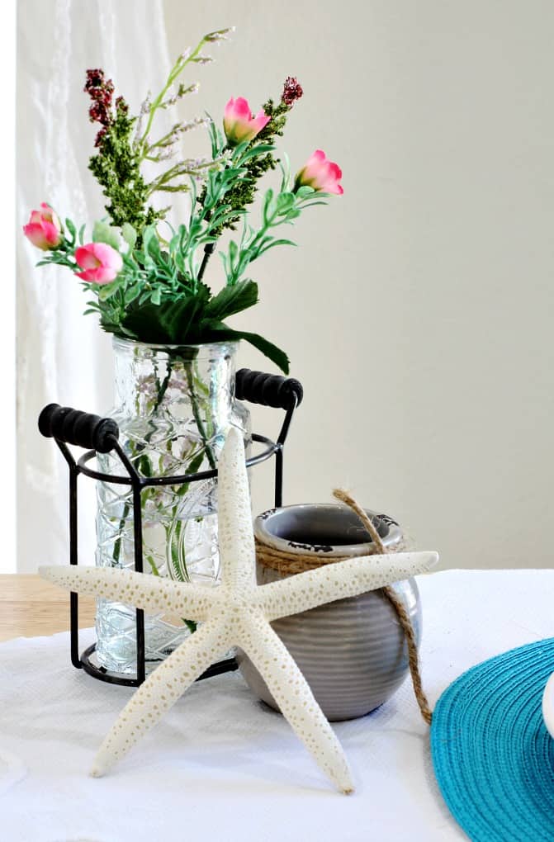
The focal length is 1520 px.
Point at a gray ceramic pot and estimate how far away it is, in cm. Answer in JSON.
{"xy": [338, 627], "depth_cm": 86.1}
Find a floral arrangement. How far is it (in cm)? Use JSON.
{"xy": [220, 201], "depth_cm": 92.8}
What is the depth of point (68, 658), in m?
0.992
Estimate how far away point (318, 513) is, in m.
0.939
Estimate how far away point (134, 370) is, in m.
0.925
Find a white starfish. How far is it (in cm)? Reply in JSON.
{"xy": [235, 623], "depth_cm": 84.5}
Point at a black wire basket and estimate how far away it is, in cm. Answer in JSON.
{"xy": [110, 442], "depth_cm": 89.2}
